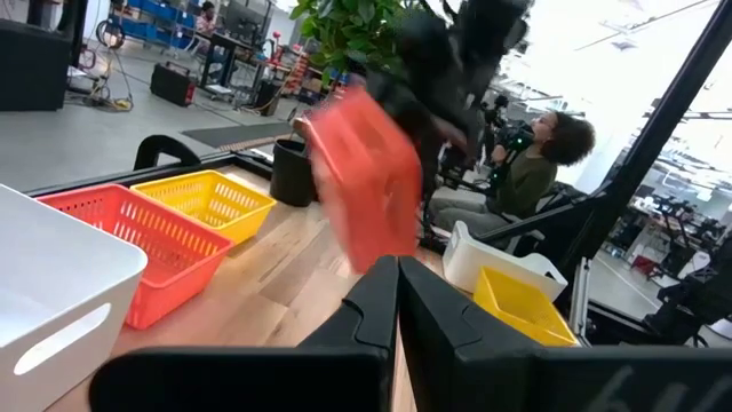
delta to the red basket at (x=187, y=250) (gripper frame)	left 8.0 in / down 4.7 in / forward 10.1 in
